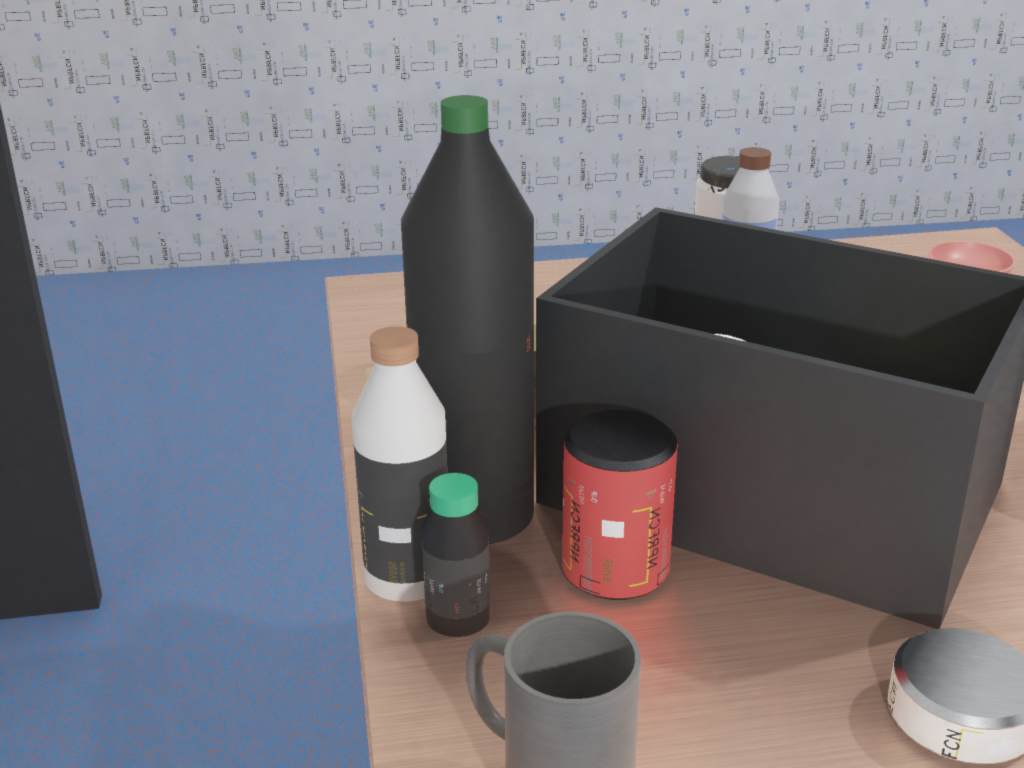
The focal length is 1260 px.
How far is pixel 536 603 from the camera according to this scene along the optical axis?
846 millimetres

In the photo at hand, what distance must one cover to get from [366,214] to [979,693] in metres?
2.726

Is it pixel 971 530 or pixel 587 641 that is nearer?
pixel 587 641

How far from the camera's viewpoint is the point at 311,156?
3.198 metres

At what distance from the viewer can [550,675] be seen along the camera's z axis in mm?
694

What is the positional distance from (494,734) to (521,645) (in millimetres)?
99

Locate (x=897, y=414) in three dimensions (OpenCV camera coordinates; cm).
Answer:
(23.5, 1.9, 76.8)

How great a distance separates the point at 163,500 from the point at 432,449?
165.7 centimetres

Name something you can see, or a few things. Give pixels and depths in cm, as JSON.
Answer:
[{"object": "bottle", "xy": [456, 558], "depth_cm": 78.6}, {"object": "can", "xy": [618, 503], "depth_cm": 80.6}]

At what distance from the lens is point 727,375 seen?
81.8 cm

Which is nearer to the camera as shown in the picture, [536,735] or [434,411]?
[536,735]

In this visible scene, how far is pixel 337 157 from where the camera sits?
3209mm

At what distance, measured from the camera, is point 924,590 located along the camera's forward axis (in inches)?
31.96

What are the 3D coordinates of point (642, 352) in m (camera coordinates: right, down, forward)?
(0.087, -0.021, 0.844)

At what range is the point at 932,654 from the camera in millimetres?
746

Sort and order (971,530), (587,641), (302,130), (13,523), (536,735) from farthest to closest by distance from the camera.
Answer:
(302,130), (13,523), (971,530), (587,641), (536,735)

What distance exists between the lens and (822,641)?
810 mm

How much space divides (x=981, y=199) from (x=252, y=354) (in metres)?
2.054
